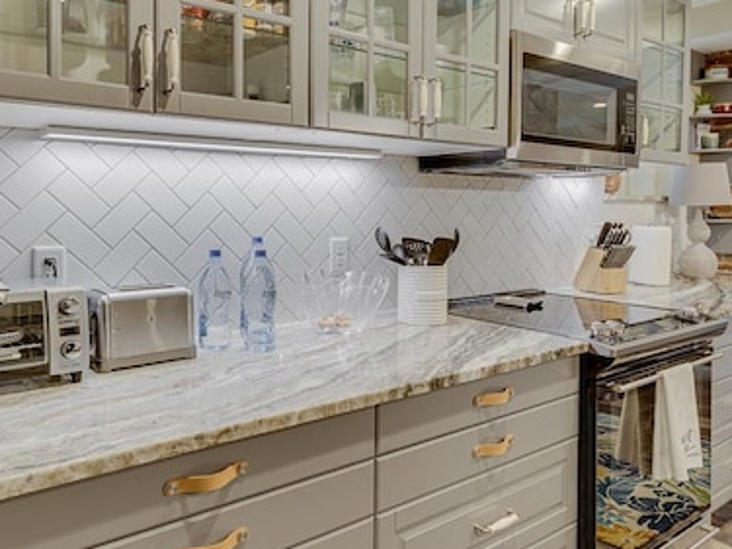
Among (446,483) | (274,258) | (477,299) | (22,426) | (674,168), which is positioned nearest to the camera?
(22,426)

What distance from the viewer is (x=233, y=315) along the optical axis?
6.07 feet

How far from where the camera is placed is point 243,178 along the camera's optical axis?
186 centimetres

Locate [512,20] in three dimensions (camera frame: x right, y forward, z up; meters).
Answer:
(0.50, 2.15, 0.89)

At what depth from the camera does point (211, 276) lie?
1.76 metres

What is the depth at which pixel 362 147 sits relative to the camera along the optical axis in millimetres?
2052

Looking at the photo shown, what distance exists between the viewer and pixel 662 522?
2.24 metres

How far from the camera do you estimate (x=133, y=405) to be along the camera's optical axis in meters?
1.19

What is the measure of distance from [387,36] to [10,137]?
1.09m

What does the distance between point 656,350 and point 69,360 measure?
1.82m

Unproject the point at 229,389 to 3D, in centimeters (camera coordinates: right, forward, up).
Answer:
(-30, 132, -25)

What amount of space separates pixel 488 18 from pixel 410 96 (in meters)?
0.51

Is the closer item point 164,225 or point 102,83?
point 102,83

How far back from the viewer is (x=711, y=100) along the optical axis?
4546 millimetres

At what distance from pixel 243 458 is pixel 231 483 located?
50 millimetres

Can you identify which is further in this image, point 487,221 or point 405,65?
point 487,221

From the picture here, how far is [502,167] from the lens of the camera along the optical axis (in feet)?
7.61

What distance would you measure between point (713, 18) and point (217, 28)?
3833 mm

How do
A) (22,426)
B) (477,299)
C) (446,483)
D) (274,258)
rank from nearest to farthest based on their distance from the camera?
1. (22,426)
2. (446,483)
3. (274,258)
4. (477,299)

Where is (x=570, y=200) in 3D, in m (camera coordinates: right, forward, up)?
(0.99, 3.13, 0.38)

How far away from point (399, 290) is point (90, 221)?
106 centimetres

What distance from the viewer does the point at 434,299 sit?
6.95ft

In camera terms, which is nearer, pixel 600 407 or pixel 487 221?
pixel 600 407
